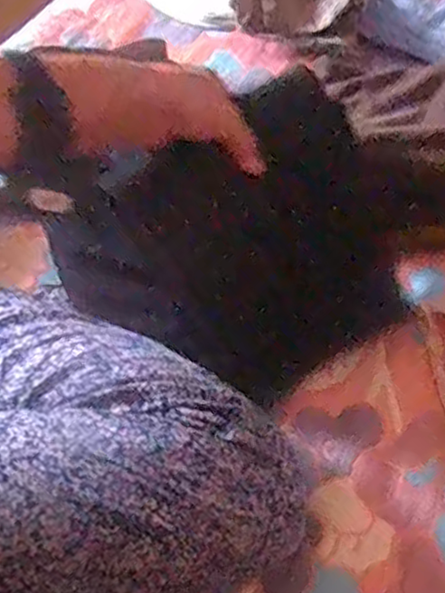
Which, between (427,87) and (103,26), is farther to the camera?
(103,26)

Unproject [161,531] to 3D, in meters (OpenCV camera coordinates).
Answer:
(-0.039, 0.152, 0.418)

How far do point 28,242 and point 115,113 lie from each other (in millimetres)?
272

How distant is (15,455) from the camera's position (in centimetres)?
43.2

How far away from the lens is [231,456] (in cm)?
44.9

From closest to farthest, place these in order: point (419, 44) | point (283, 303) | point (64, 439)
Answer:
point (64, 439) → point (283, 303) → point (419, 44)

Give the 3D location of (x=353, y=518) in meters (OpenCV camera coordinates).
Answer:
(0.108, 0.184, 0.522)

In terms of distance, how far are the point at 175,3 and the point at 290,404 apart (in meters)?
0.585

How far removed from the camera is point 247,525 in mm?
437

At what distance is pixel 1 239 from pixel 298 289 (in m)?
0.312

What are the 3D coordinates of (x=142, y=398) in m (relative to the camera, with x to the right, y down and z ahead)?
(-0.055, 0.072, 0.464)

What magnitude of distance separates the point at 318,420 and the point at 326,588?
143mm

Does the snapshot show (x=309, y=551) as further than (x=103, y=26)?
No

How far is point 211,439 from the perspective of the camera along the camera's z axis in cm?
45.1

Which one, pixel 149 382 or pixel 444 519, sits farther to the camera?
pixel 444 519

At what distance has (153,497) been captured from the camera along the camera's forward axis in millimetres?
424

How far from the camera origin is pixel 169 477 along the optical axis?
0.433 meters

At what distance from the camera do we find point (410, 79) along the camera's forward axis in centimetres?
72.2

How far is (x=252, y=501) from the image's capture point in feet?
1.446

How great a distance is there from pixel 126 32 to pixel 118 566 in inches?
27.76

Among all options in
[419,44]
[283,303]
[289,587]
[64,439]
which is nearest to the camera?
[64,439]

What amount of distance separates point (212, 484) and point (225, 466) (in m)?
0.016

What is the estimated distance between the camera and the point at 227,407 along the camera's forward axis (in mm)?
476
